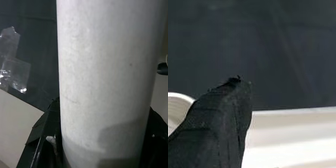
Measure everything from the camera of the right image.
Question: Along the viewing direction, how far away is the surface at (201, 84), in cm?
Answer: 31.7

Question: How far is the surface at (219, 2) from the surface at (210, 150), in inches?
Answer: 13.2

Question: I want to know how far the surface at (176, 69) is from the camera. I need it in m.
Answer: 0.315

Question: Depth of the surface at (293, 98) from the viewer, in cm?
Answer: 35.1

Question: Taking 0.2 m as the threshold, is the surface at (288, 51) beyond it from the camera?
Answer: yes

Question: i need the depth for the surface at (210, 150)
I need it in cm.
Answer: 7.2

